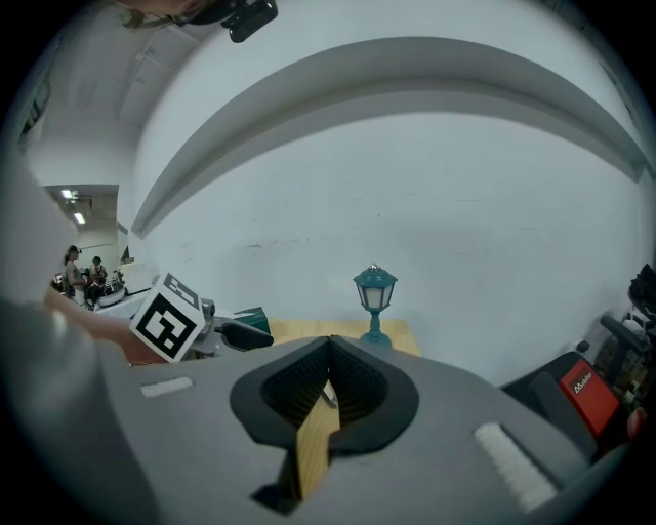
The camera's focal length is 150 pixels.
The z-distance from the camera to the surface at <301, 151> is 0.426 m.
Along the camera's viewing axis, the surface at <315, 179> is 0.432 m out.
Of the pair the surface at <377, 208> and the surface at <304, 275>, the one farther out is the surface at <304, 275>.
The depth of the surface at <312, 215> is 0.455 m.
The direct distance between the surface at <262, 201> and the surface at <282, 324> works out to 0.420 m.
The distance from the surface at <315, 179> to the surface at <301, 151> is 0.113 m.
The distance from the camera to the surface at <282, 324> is 0.447 m.
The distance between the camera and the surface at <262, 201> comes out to 0.502 m.
